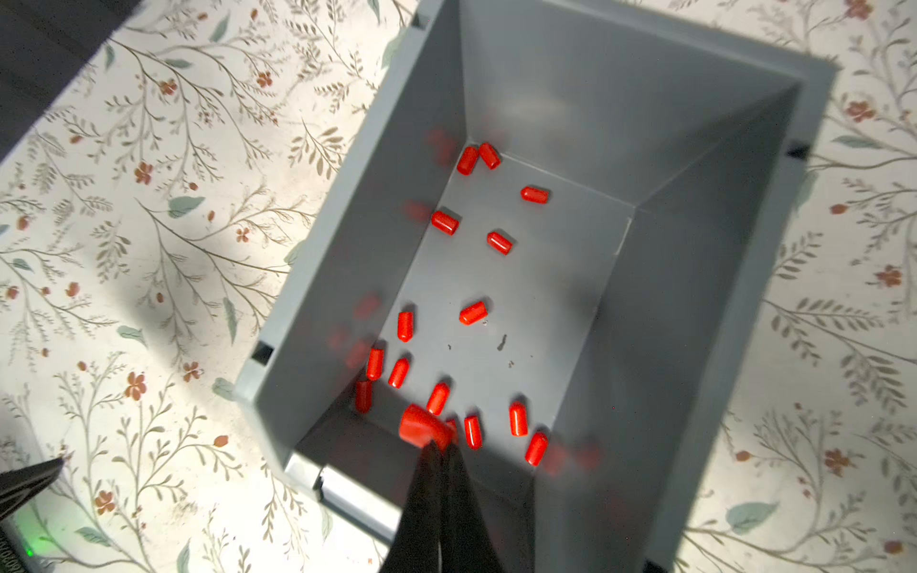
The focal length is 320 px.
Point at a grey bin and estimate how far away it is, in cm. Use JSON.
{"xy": [654, 116], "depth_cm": 15.3}
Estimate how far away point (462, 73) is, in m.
0.177
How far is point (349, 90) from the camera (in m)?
0.262
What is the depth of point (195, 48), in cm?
28.3
